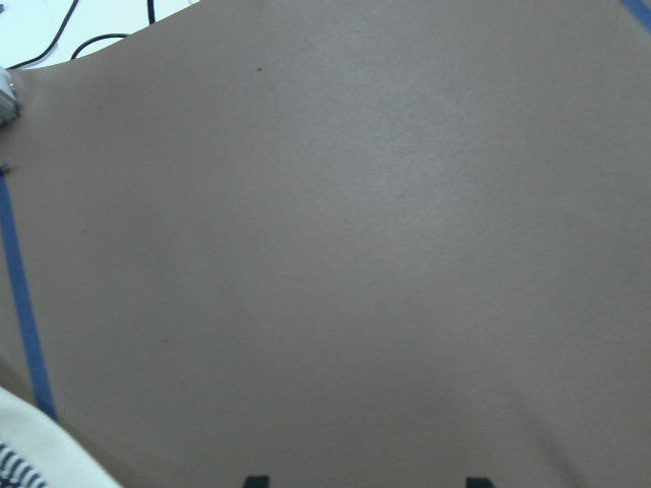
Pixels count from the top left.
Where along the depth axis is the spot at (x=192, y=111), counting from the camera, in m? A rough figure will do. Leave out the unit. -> 0.30
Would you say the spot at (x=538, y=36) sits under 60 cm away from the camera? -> Yes.
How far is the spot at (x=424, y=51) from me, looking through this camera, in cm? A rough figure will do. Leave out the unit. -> 29
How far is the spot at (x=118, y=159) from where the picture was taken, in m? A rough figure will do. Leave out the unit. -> 0.30
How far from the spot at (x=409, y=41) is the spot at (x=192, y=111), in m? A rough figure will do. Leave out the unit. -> 0.14
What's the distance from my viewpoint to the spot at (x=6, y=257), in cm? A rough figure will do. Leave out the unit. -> 29
